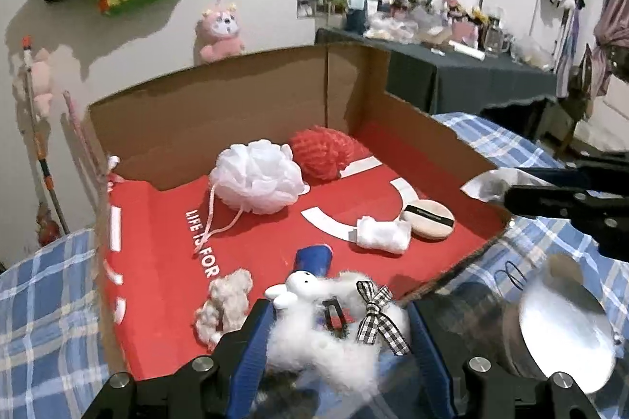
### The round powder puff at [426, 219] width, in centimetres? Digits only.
5.7

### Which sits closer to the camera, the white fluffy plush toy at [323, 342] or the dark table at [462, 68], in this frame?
white fluffy plush toy

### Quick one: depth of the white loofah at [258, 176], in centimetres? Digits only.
25.0

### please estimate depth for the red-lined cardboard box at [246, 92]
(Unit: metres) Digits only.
0.301

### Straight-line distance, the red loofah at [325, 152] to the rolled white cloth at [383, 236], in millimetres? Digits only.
115

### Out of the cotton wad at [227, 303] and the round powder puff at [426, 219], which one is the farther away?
round powder puff

